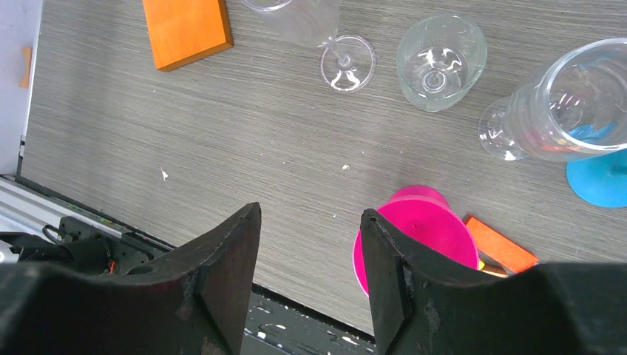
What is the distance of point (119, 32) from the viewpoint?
49.4 cm

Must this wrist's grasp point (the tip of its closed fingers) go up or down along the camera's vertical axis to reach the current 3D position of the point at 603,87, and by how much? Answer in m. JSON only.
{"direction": "up", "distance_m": 0.069}

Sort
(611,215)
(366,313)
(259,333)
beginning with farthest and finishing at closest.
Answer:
(259,333)
(366,313)
(611,215)

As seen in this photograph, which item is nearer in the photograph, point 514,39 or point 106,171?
point 514,39

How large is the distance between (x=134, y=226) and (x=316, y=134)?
0.334 metres

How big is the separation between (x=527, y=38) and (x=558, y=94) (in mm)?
176

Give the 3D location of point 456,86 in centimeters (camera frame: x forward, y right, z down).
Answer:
(25.0, 11.1, -7.3)

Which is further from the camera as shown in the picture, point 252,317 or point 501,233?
point 252,317

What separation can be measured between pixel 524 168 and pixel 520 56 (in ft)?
0.384

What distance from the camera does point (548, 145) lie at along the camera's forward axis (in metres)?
0.191

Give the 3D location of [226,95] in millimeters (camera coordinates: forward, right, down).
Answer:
(440, -122, -115)

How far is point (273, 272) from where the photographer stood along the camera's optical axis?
432 mm

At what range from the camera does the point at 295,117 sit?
410 mm

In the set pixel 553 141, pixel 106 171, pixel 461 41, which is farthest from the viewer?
pixel 106 171

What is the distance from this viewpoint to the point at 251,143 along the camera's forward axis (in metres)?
0.431

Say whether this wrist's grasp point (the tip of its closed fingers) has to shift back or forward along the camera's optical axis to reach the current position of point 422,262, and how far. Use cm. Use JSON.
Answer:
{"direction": "back", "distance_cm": 6.7}

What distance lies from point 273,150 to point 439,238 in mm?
263

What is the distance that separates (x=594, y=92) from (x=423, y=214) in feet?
0.401

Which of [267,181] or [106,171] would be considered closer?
[267,181]

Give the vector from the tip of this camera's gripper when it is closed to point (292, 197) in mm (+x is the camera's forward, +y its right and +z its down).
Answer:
(268, -27, 8)

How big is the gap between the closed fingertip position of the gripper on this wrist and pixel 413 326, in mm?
85

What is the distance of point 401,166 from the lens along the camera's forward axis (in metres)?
0.372

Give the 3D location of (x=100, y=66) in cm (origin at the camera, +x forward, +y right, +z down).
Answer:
(51.0, -34.7, -18.1)

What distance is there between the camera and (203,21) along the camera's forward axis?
0.422 m

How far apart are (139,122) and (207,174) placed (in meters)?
0.147

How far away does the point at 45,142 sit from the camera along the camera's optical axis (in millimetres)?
561

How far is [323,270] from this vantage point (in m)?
0.409
